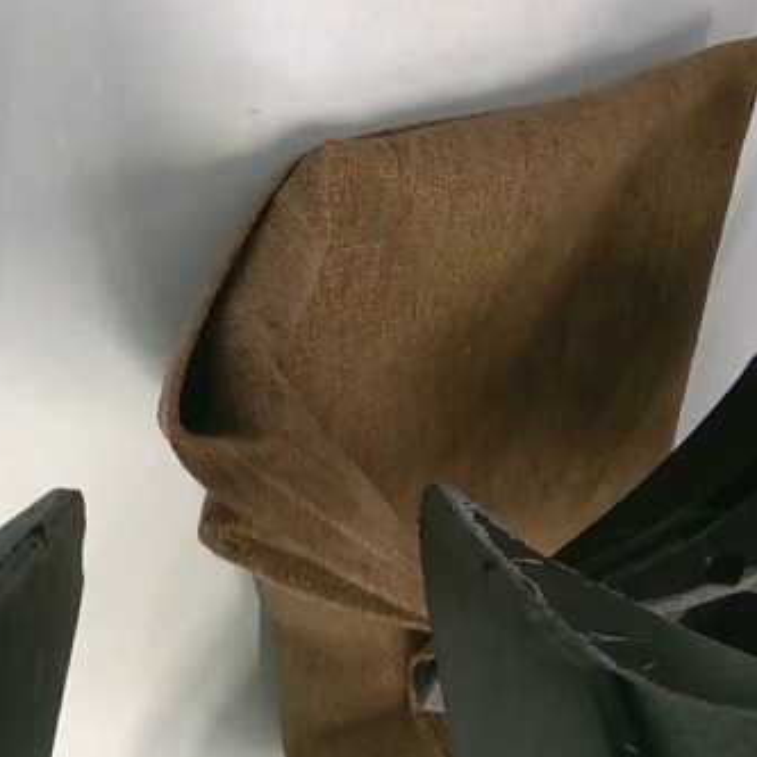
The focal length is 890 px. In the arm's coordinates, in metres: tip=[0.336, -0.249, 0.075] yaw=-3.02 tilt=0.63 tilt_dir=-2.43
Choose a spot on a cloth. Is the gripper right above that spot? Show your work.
Cloth: at (480, 326)
Where the gripper would land: (95, 346)
Offset right in the image ~ 0.111 m
Offset up in the image ~ -0.022 m, after correcting for the viewing angle (in raw pixels, the point is above the landing spot)
Image right, in the arm's axes = (cos(yaw), sin(yaw)) = (cos(-3.02), sin(-3.02)) = (-0.993, -0.121)
Image up, in the arm's axes = (-sin(yaw), cos(yaw)) = (0.121, -0.993)
Move = offset right * image right + offset up * image up = 0.111 * (-0.993, -0.121) + (-0.022) * (0.121, -0.993) = (-0.113, 0.008) m
New position = tip + move = (0.336, -0.249) + (-0.113, 0.008) = (0.223, -0.241) m
Length of the move = sqrt((-0.113)**2 + 0.008**2) = 0.113 m
Lined up (within 0.02 m)? 0.113 >= 0.02, so no
